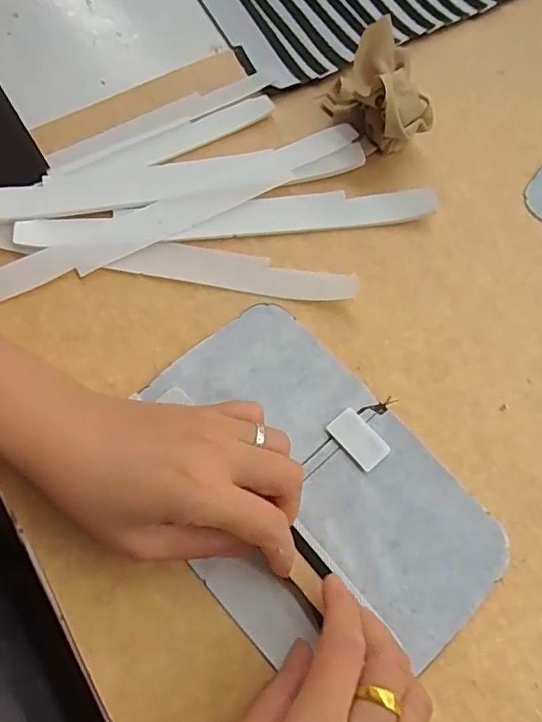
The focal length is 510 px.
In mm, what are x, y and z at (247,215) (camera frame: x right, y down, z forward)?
(-15, -93, 327)

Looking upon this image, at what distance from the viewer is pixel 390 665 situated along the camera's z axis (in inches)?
7.99

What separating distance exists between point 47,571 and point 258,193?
24.6 cm

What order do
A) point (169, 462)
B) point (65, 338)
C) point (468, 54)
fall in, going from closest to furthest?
point (169, 462), point (65, 338), point (468, 54)

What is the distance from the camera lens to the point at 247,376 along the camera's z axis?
0.950 ft

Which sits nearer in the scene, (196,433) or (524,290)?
(196,433)

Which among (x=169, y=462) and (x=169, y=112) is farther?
(x=169, y=112)

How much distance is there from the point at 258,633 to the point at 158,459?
0.343 ft

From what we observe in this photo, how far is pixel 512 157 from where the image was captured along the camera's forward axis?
35.3 centimetres

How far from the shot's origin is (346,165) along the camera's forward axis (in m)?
0.340

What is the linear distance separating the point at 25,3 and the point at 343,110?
27.1 centimetres

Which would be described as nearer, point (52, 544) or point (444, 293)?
point (52, 544)

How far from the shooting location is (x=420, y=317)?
0.310 metres

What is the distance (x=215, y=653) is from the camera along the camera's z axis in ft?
0.804

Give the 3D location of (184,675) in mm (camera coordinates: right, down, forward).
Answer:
(-40, 146, 241)

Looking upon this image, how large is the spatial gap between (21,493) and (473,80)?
406 mm

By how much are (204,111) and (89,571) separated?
0.299 m

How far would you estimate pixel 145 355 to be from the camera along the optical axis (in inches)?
11.56

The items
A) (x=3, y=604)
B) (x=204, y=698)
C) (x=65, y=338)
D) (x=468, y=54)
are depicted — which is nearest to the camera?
(x=204, y=698)

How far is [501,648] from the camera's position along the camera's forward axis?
249mm

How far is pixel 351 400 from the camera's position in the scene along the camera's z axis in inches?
11.36

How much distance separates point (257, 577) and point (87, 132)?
30.5cm

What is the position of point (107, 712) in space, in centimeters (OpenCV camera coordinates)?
(-7.3, 15.7, 23.2)
